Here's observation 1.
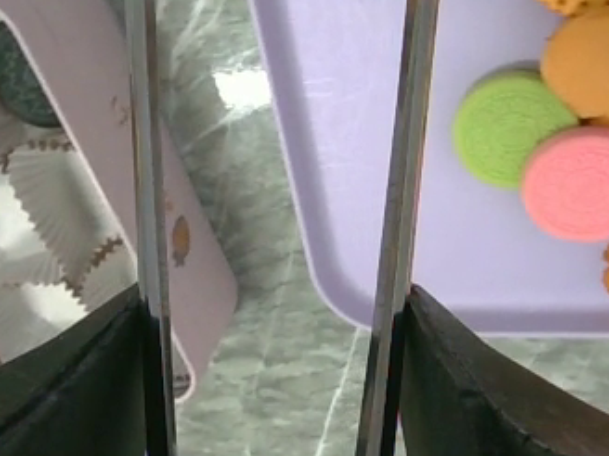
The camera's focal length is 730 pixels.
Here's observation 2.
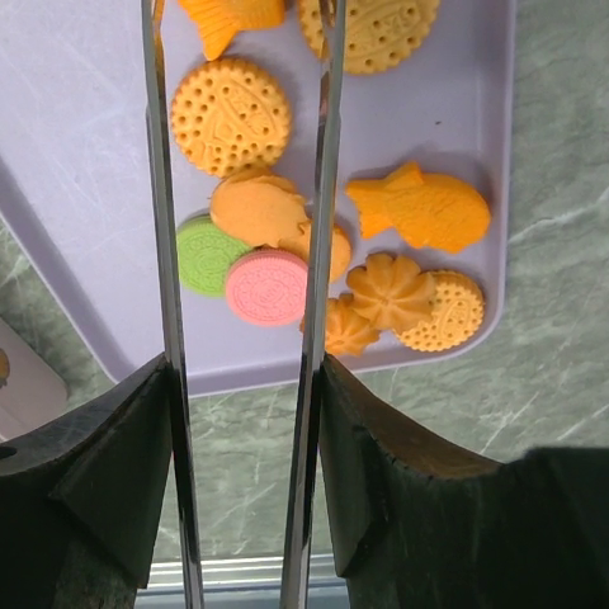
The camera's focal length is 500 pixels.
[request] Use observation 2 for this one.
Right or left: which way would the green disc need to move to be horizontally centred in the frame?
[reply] right
